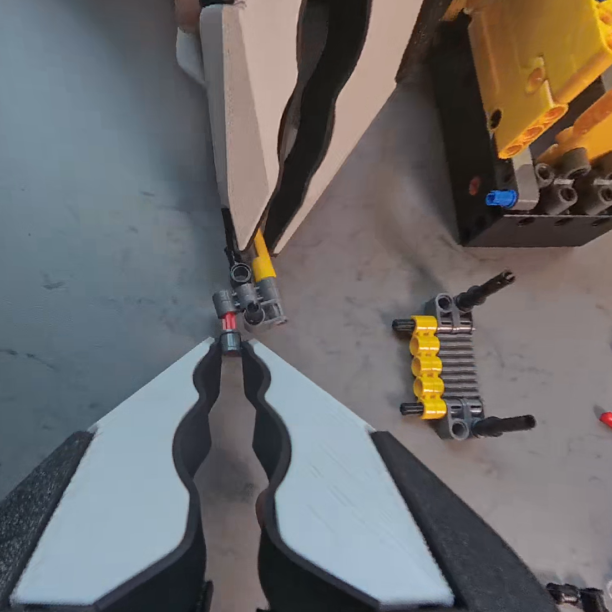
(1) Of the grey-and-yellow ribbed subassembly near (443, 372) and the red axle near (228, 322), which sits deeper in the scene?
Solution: the grey-and-yellow ribbed subassembly
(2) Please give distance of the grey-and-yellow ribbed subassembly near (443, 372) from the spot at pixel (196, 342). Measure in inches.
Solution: 3.7 inches
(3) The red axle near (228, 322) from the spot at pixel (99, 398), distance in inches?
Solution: 2.0 inches
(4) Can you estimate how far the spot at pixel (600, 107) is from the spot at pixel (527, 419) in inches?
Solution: 4.0 inches
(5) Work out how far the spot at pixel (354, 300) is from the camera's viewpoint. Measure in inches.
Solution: 7.2 inches
